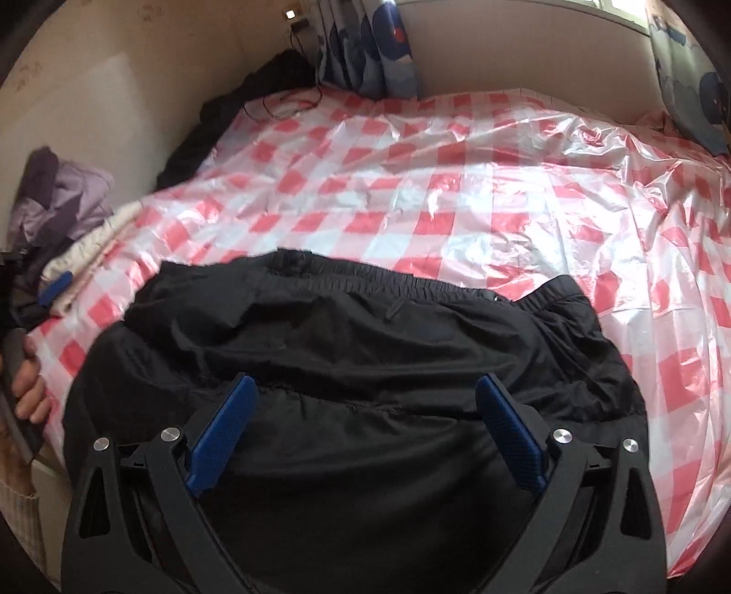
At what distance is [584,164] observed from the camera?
37.0 centimetres

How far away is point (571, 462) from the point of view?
5.1 centimetres

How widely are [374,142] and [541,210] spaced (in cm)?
40.7

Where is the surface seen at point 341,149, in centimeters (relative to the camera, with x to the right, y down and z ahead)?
(-5.2, -34.9, 58.9)

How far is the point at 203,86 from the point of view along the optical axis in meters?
0.707

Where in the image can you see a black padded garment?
(365, 347)

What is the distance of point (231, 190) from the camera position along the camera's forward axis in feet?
1.939

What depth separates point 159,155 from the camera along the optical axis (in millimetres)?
665

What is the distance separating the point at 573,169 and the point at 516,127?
0.173m

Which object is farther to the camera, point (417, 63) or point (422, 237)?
point (417, 63)

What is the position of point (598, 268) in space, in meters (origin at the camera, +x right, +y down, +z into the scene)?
(0.292, -0.038, 0.258)

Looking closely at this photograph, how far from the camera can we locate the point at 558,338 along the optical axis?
0.631 ft

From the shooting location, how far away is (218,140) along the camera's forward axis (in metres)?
0.626

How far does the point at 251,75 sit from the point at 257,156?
553 mm

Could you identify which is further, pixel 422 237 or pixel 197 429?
pixel 422 237

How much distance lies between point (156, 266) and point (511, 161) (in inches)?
28.45

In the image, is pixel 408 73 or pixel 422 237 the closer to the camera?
pixel 422 237

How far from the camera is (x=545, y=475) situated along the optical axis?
5.5cm
